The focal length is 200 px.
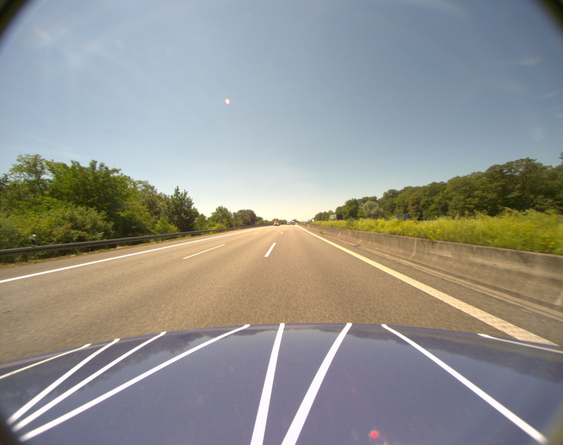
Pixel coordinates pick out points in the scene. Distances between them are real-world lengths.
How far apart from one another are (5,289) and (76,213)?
11.6 meters

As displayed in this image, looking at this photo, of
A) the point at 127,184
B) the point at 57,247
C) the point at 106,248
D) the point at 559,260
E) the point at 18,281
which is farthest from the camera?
the point at 127,184

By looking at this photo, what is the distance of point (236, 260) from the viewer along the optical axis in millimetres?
8817

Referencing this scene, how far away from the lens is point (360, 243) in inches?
465

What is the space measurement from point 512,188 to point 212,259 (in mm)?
101244

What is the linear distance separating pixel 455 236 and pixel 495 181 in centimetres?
9708

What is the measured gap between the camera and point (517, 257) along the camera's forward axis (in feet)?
12.8

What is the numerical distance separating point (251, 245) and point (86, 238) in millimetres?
11085

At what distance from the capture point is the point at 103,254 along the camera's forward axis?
1208 cm

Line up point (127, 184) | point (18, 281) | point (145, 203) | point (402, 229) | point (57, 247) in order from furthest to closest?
1. point (145, 203)
2. point (127, 184)
3. point (57, 247)
4. point (402, 229)
5. point (18, 281)

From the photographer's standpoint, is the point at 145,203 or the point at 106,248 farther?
the point at 145,203

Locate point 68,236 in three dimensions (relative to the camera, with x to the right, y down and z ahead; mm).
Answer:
(-13321, 751, 12286)

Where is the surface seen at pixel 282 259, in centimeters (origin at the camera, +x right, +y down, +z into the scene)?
(-1, 154, 875)

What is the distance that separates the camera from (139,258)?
10.2m

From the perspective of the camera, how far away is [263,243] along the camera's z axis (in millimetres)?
15491

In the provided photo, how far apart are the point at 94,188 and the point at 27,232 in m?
8.93

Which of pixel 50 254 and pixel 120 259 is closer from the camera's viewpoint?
pixel 120 259

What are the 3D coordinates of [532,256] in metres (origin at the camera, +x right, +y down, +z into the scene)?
(4.83, 0.61, 3.82)

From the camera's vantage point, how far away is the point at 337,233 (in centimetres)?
1802

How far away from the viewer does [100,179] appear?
1682 cm

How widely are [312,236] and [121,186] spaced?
18978 millimetres

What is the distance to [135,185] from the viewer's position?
5513 cm

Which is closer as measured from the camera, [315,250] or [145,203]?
[315,250]
